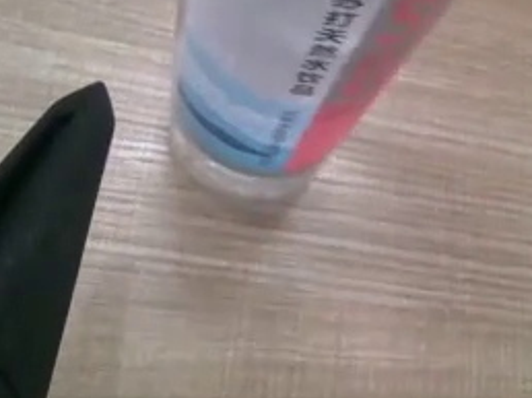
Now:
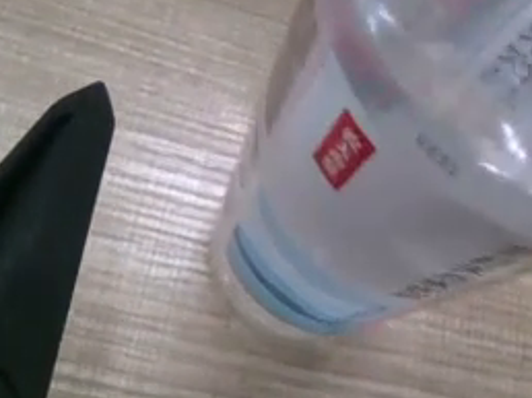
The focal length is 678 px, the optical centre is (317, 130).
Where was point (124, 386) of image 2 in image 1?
[103, 248]
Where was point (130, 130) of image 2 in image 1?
[91, 37]
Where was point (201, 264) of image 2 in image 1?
[162, 146]
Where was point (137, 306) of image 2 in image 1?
[109, 184]
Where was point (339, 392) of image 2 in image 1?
[291, 247]
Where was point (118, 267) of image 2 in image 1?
hidden
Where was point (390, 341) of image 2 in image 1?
[334, 203]
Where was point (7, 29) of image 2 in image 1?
out of view
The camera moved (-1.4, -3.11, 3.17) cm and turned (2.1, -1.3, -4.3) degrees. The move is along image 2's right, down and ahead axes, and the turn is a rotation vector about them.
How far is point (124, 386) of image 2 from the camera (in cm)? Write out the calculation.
In image 1: (103, 248)
Lens distortion: small
With the camera's turn undone = (103, 248) rotated by (-2.1, 1.3, 4.3) degrees = (109, 257)
Shift in y = 257 - 386 = -129 px
Pixels from centre = 257 - 130 = 127 px
Depth = (focal length · move down - pixels from centre · move ahead) / shift = (678 · (-3.11) - 127 · 3.17) / (-129) = (-2108.58 - 402.59) / (-129) = -2511.17 / (-129) = 19.5 cm
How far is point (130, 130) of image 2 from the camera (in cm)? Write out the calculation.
In image 1: (91, 37)
Lens distortion: small
With the camera's turn undone = (91, 37) rotated by (-2.1, 1.3, 4.3) degrees = (116, 47)
Shift in y = 47 - 130 = -83 px
Pixels from centre = 47 - 130 = -83 px
Depth = (focal length · move down - pixels from centre · move ahead) / shift = (678 · (-3.11) - (-83) · 3.17) / (-83) = (-2108.58 - (-263.11)) / (-83) = -1845.47 / (-83) = 22.2 cm
